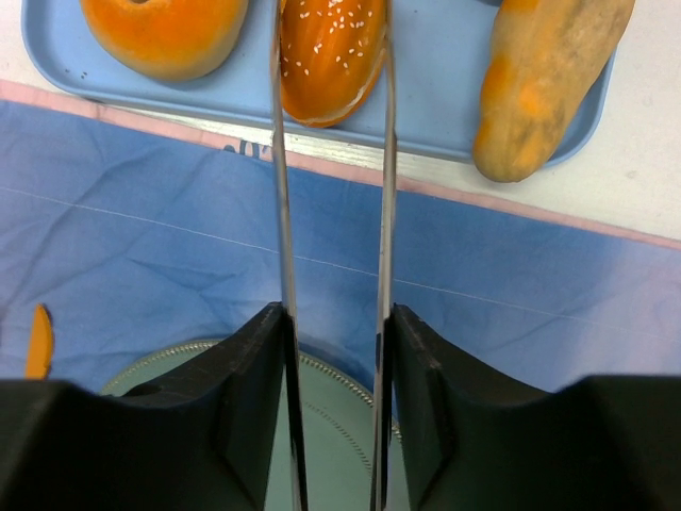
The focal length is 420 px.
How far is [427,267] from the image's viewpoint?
0.232 metres

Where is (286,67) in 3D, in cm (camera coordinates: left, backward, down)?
(2.2, -18.3, -8.2)

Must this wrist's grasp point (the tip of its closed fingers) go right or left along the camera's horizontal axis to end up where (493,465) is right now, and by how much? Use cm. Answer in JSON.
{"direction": "right", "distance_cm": 2.0}

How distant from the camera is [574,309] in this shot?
9.10 inches

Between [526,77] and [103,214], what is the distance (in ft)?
0.749

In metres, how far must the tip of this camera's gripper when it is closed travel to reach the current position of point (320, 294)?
0.087

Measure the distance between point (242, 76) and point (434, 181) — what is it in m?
0.119

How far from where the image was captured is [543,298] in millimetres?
231

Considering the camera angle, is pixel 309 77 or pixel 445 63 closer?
pixel 309 77

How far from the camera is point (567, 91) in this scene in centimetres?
18.3

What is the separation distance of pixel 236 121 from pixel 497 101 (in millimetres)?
133

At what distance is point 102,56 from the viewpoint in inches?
9.03

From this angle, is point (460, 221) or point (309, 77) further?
point (460, 221)

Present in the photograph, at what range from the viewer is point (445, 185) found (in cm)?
23.0

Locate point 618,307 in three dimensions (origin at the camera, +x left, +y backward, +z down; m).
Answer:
(-0.156, -0.230, 0.030)

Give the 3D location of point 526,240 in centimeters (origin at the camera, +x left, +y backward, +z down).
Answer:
(-10.4, -22.8, -0.7)

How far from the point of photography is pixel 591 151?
225 millimetres

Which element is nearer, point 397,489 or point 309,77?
point 309,77

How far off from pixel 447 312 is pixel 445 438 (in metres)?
0.172

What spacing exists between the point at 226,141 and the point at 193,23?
0.195 feet

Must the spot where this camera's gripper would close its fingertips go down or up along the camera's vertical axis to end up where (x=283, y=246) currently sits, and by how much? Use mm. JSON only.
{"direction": "up", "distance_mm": 25}

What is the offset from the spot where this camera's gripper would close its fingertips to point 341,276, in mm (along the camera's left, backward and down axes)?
(-2, -85, -8)

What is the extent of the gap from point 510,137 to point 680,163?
117mm

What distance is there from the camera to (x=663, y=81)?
219 mm

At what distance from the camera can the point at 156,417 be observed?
0.161ft
